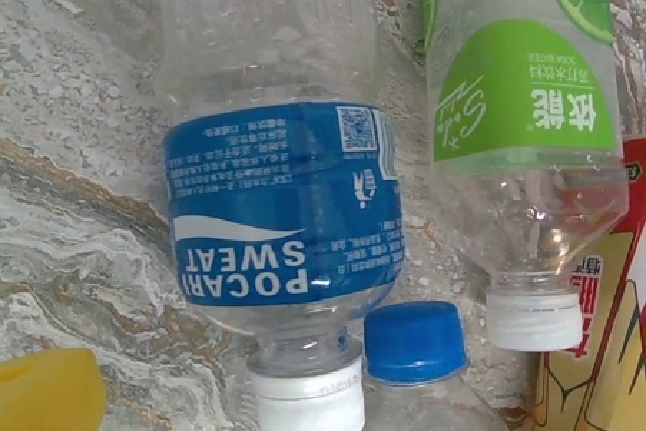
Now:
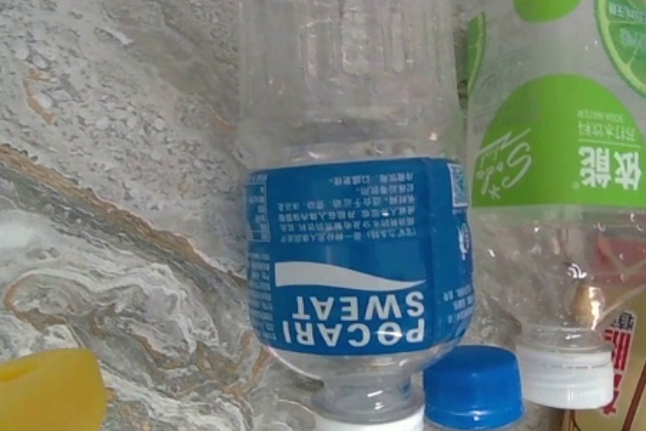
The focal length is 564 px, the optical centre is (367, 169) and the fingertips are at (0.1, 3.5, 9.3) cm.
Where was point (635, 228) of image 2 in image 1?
[592, 168]
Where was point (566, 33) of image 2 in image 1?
out of view
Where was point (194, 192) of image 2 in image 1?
[152, 157]
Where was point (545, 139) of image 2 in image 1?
[497, 84]
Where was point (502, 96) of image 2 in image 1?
[456, 48]
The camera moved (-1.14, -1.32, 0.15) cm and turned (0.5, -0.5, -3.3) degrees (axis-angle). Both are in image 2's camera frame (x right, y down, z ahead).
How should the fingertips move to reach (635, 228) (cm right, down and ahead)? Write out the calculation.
Same point in image 1: (592, 168)
Lens distortion: small
With the camera's turn undone = (592, 168) rotated by (-0.5, 0.5, 3.3) degrees = (597, 186)
Parallax in y = 186 - 228 = -42 px
Pixels from centre = 186 - 169 = 17 px
Depth = (focal length * move down - pixels from centre * move ahead) / parallax = (564 * (-1.32) - 17 * 0.15) / (-42) = (-744.48 - 2.55) / (-42) = -747.03 / (-42) = 17.8 cm
Right of the camera = (x - centre x) * depth / focal length = (635 - 367) * 17.8 / 564 = 8.5 cm
Down from the camera = (y - centre y) * depth / focal length = (228 - 169) * 17.8 / 564 = 1.9 cm
Offset = (right, down, depth) - fingertips = (8.5, 1.9, 17.8) - (0.1, 3.5, 9.3) = (8.4, -1.6, 8.5) cm
If I closed now, would that point be between the fingertips? no
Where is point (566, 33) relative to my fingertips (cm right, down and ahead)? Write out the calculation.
Same point in image 1: out of view, so can't triangulate
Depth: about 17.7 cm
Right of the camera = (x - centre x) * depth / focal length = (566 - 367) * 17.7 / 564 = 6.2 cm
Down from the camera = (y - centre y) * depth / focal length = (33 - 169) * 17.7 / 564 = -4.3 cm
Offset = (right, down, depth) - fingertips = (6.2, -4.3, 17.7) - (0.1, 3.5, 9.3) = (6.1, -7.8, 8.4) cm
If I closed now, would that point be between the fingertips? no
